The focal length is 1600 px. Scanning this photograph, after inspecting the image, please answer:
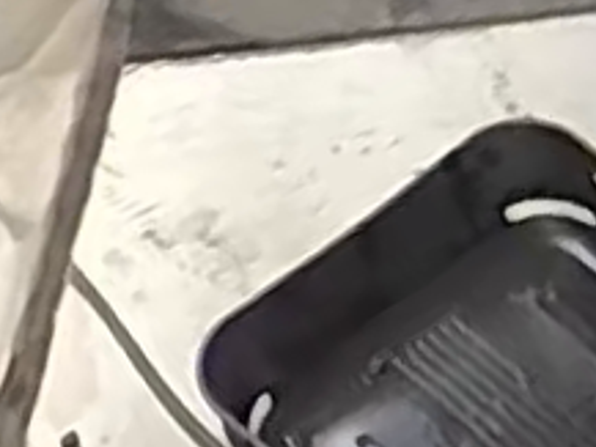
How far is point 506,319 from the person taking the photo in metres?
1.10

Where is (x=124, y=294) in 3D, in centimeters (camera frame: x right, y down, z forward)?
(-12.6, 5.2, 115.7)

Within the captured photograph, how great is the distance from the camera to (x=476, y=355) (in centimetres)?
108.5

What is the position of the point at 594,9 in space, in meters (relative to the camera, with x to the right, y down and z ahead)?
(0.252, -0.182, 1.358)

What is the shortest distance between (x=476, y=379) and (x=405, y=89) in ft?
1.01

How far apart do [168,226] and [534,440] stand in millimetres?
326

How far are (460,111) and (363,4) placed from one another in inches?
5.83

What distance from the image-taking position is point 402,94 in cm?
128.6

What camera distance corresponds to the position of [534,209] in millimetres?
1127

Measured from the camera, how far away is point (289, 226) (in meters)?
1.18

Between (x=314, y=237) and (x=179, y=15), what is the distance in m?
0.26

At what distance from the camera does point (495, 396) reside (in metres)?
1.06

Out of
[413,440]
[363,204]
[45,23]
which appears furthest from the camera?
[363,204]

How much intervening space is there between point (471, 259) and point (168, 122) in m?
0.28

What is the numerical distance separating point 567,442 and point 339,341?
170mm

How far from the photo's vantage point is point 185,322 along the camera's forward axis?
3.695 feet

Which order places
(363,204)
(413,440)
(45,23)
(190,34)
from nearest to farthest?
(45,23)
(413,440)
(363,204)
(190,34)

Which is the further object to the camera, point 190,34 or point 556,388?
point 190,34

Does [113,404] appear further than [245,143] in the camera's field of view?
No

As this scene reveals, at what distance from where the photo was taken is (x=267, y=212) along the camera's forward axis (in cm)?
118.8

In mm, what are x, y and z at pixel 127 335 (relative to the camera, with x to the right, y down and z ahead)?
(-120, 79, 1125)

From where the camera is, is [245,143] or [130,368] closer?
[130,368]

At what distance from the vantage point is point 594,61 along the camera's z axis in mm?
1302
